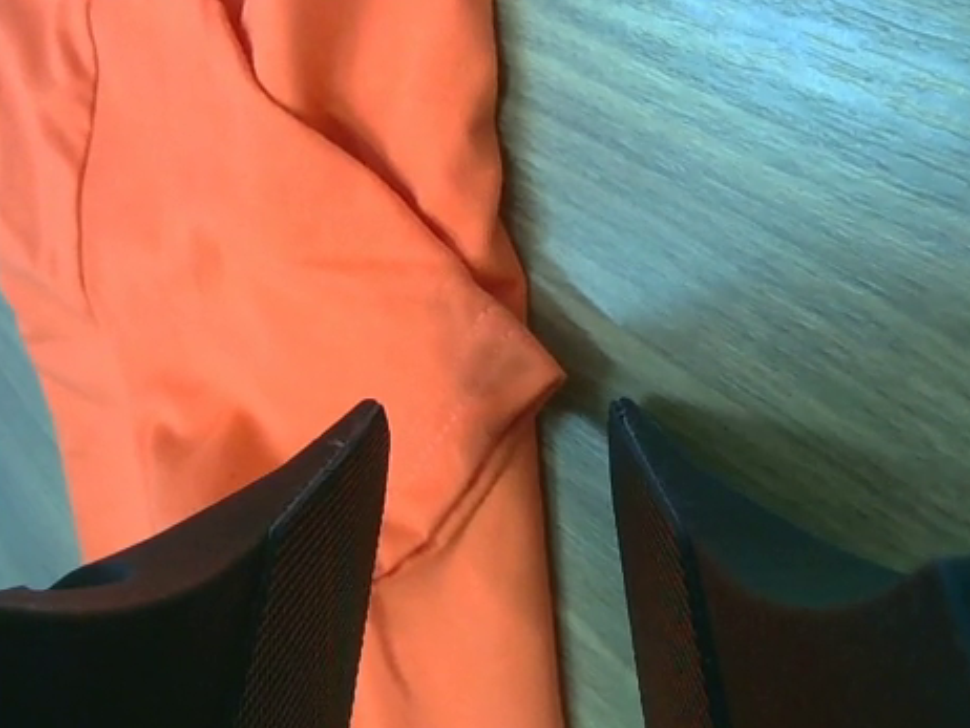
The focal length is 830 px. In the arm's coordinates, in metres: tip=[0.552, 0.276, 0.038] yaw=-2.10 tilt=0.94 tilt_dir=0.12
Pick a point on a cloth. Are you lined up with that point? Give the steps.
Cloth: pixel (236, 51)
Going straight down, the gripper lands at: (520, 408)
Gap right in the picture: about -0.069 m
Gap up in the picture: about 0.070 m
Picture right, in the arm's axes = (cos(yaw), sin(yaw)) = (cos(-2.10), sin(-2.10)) = (-0.505, -0.863)
Picture up, in the arm's axes = (-sin(yaw), cos(yaw)) = (0.863, -0.505)
Move = gap right * picture right + gap up * picture up = -0.069 * (-0.505, -0.863) + 0.070 * (0.863, -0.505) = (0.095, 0.024) m
New position = tip + move = (0.552, 0.276) + (0.095, 0.024) = (0.647, 0.300) m
Distance to move = sqrt(0.095^2 + 0.024^2) = 0.098 m
Lined up (within 0.02 m)? 0.098 >= 0.02, so no
